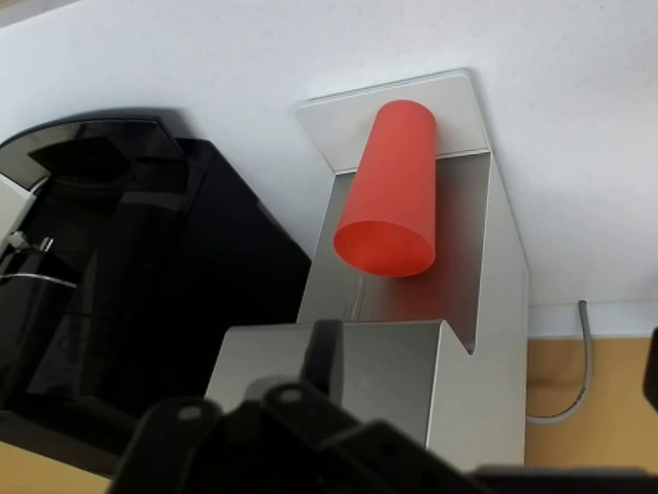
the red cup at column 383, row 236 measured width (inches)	2.9
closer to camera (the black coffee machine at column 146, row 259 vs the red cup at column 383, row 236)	red cup
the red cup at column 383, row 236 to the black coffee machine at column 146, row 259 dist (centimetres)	25.9
